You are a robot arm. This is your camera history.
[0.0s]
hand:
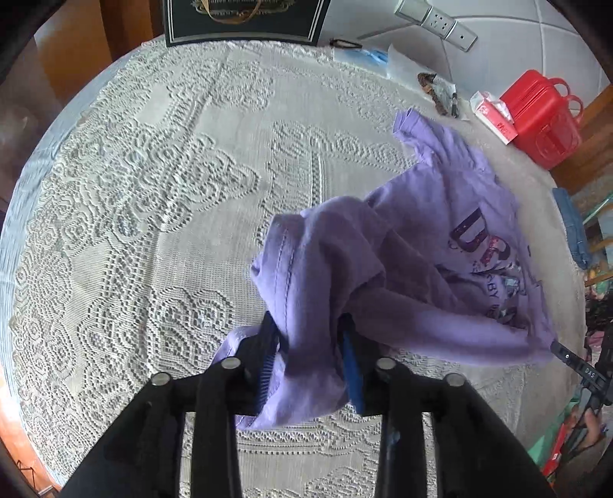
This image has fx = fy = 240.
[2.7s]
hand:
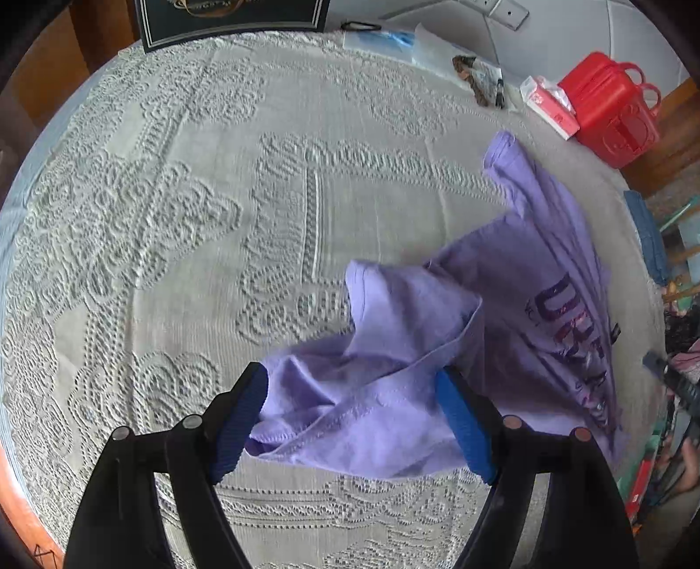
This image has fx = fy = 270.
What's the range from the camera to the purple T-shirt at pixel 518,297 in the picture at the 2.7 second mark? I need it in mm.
206mm
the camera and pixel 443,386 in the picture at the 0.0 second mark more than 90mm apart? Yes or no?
no
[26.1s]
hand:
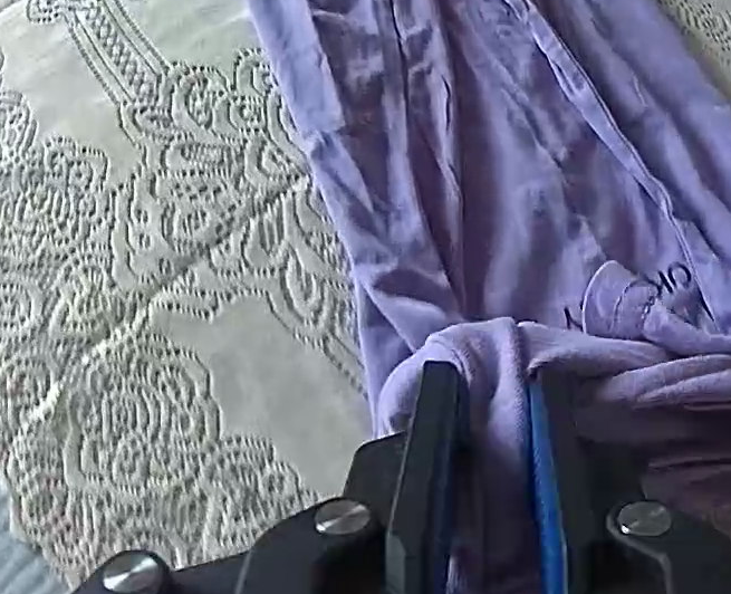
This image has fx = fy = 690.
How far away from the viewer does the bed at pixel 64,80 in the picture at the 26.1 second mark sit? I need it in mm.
334mm
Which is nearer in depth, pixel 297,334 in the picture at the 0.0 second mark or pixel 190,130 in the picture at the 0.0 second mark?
pixel 297,334 in the picture at the 0.0 second mark
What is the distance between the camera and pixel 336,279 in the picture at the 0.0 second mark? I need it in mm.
119mm
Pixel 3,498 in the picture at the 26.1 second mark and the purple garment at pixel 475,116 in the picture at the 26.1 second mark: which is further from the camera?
the purple garment at pixel 475,116 in the picture at the 26.1 second mark
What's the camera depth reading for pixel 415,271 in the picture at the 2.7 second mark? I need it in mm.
148mm
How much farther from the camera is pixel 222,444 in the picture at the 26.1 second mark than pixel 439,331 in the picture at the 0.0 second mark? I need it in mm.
111mm
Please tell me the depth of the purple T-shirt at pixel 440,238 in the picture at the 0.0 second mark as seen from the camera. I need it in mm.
209mm
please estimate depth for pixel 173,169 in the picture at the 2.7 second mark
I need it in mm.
172mm
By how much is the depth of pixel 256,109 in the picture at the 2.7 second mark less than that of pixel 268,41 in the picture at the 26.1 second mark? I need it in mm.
131mm
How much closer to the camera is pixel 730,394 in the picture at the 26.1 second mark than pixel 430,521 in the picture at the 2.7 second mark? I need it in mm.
21mm
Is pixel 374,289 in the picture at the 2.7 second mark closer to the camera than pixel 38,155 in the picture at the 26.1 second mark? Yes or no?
yes
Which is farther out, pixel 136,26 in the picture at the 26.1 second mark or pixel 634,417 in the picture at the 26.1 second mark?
pixel 136,26 in the picture at the 26.1 second mark
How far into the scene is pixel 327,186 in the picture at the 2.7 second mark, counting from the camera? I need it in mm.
193mm
